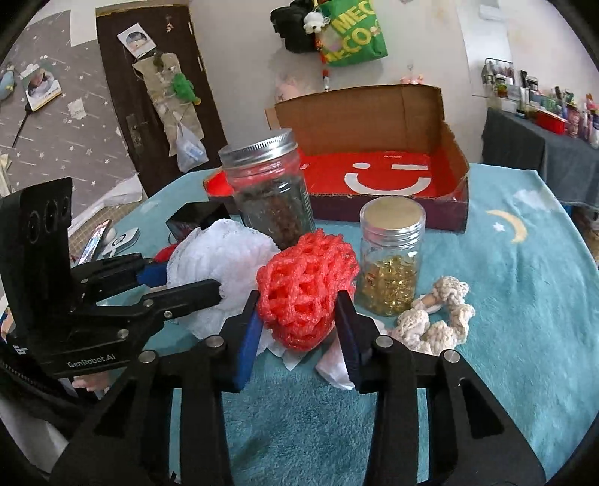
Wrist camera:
> Guess how far the point at <249, 162> is from the lens.
Its depth is about 13.7 cm.
> Camera-to-point at <216, 217> range?
Maybe 22.3 cm.
> How far away does the point at <259, 406> sit from the point where this was shot?
12.0 cm or so.
> Which is at a greater distance from the camera, the point at <480, 260> or the point at <170, 147>?
The point at <170, 147> lies farther out.
> I want the one farther from the camera, the point at <298, 211> or the point at <324, 90>.
The point at <324, 90> is the more distant one.
> How far is the point at <170, 147> to the point at <324, 90>?
About 101.8 cm, straight-line.
